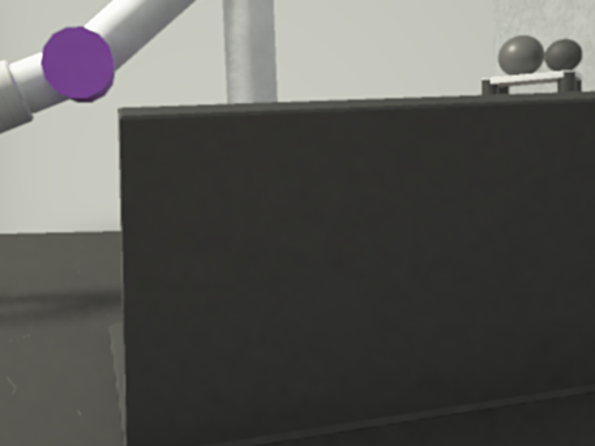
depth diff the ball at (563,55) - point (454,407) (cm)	39.7
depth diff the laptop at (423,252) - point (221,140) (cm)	7.5
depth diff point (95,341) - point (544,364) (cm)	13.7
